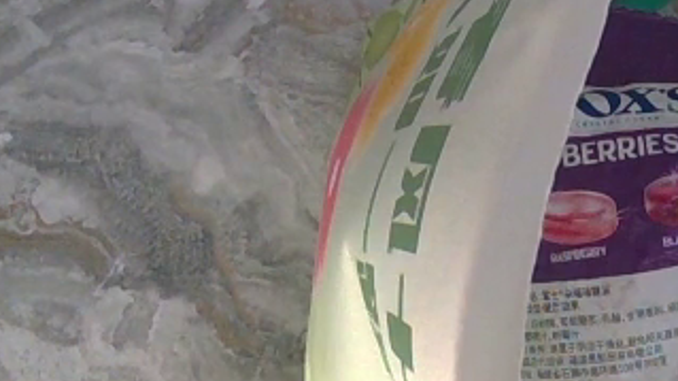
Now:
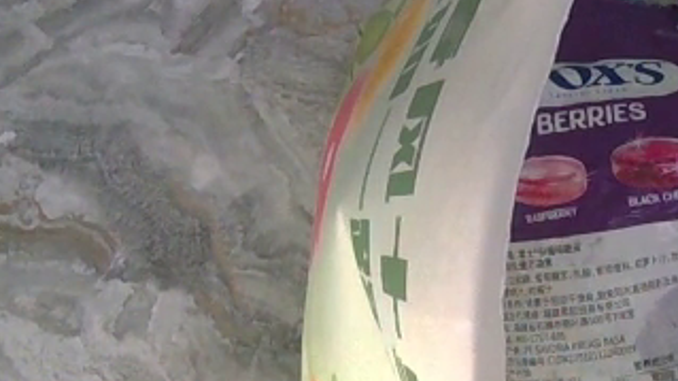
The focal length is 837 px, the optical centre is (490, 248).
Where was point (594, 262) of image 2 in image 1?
[624, 307]
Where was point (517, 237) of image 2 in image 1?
[540, 277]
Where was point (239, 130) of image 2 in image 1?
[243, 132]
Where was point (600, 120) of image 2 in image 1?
[631, 152]
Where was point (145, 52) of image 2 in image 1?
[146, 50]
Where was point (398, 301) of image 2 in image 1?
[405, 367]
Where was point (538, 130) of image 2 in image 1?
[565, 163]
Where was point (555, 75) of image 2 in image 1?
[582, 102]
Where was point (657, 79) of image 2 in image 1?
out of view
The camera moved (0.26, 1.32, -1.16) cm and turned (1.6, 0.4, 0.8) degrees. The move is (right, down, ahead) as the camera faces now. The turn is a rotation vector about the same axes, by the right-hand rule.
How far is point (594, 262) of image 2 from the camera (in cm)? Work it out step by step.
Match in image 1: (624, 307)
Lens distortion: small
Without the rotation = (624, 307) rotated by (-1.6, -0.4, -0.8) degrees = (619, 329)
Disparity in y = 329 - 262 = 67 px
Pixels from centre = 329 - 248 = 81 px
Depth = (focal length * move down - pixels from centre * move ahead) / disparity = (837 * 1.32 - 81 * (-1.16)) / 67 = (1104.84 - (-93.96)) / 67 = 1198.8 / 67 = 17.9 cm
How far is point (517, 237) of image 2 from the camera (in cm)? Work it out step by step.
Match in image 1: (540, 277)
Lens distortion: small
Without the rotation = (540, 277) rotated by (-1.6, -0.4, -0.8) degrees = (535, 300)
Disparity in y = 300 - 237 = 63 px
Pixels from centre = 300 - 248 = 52 px
Depth = (focal length * move down - pixels from centre * move ahead) / disparity = (837 * 1.32 - 52 * (-1.16)) / 63 = (1104.84 - (-60.32)) / 63 = 1165.16 / 63 = 18.5 cm
